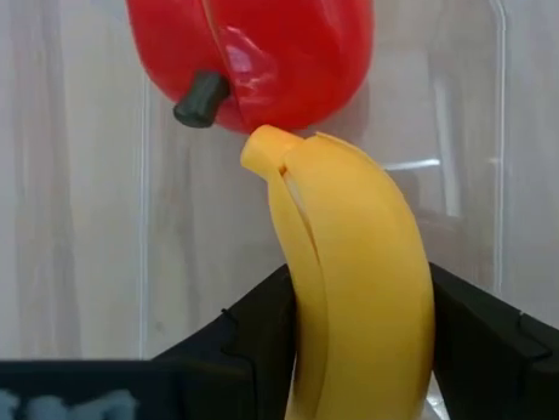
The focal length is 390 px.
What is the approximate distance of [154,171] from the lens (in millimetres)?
142

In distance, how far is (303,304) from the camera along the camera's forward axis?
0.272 feet

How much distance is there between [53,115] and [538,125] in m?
0.166

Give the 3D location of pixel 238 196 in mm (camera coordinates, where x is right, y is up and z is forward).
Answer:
(-13, 5, 135)

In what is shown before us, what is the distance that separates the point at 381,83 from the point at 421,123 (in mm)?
18

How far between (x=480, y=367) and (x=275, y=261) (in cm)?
7.5

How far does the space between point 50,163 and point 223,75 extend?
0.311 ft

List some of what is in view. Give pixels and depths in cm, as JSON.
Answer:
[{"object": "fruit", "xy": [252, 52], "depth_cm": 8.5}, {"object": "banana", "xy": [353, 259], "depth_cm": 7.9}]

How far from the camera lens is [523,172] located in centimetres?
11.4

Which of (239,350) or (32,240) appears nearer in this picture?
(239,350)

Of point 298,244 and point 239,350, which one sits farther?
point 298,244

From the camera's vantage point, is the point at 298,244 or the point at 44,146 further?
the point at 44,146

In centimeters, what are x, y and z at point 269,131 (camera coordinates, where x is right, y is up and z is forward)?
(-0.2, 1.8, 9.1)

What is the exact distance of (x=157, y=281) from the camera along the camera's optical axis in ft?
0.463

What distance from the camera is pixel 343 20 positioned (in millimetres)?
91

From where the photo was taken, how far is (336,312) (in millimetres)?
79

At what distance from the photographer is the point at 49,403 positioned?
3.8 cm

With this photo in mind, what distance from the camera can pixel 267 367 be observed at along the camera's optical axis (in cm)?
6.7
